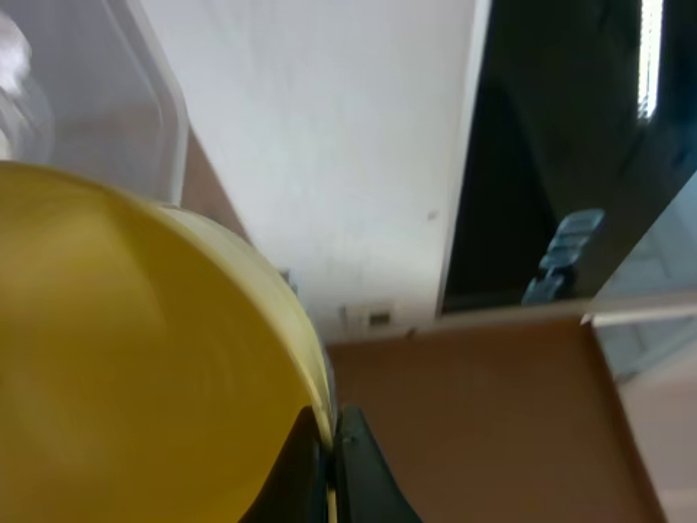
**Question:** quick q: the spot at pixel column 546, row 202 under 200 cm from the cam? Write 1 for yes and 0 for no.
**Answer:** 1

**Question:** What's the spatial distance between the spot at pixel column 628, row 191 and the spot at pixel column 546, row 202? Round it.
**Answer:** 17 cm

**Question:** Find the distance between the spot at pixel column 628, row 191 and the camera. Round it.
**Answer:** 96 cm

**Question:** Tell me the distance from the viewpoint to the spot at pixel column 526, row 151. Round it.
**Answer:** 81 cm

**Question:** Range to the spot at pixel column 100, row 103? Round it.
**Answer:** 30 cm

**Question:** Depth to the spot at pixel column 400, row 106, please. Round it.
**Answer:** 63 cm

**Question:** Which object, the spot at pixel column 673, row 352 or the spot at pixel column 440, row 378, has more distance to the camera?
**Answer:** the spot at pixel column 673, row 352

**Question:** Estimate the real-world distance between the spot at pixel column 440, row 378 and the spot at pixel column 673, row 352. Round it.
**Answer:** 96 cm

